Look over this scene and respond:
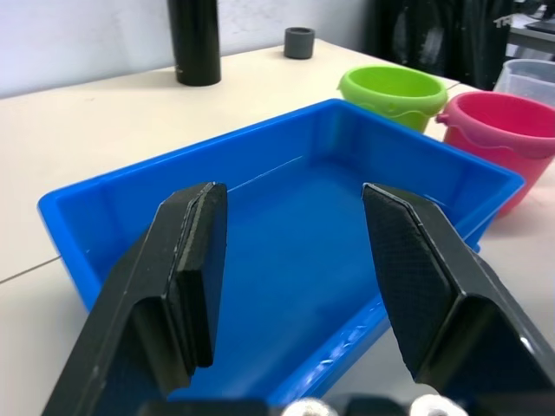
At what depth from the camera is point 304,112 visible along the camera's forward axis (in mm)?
326

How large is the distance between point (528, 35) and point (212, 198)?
3.733ft

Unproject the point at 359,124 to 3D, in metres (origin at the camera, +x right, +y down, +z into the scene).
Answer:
(0.094, -0.085, 0.348)

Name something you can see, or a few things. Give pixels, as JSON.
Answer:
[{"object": "clear cup", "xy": [532, 81]}, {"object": "lime green bucket", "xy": [390, 89]}]

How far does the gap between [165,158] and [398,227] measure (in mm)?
206

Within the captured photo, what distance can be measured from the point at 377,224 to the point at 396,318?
0.02 metres

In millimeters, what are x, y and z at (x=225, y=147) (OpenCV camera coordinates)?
(-38, -48, 276)

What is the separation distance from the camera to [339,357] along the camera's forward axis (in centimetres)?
13.8

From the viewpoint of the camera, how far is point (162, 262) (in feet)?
0.19

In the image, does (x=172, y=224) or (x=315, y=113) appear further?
(x=315, y=113)

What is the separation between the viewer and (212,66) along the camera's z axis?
0.57 meters

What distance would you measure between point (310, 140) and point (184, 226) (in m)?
0.30

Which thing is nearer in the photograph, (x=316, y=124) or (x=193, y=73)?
(x=316, y=124)

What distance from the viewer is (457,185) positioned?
0.28 metres

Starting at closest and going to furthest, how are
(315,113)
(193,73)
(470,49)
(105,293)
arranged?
(105,293) → (315,113) → (193,73) → (470,49)

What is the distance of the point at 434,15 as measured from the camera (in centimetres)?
85.7

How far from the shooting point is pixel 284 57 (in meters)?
0.76

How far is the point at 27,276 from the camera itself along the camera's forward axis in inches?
9.81
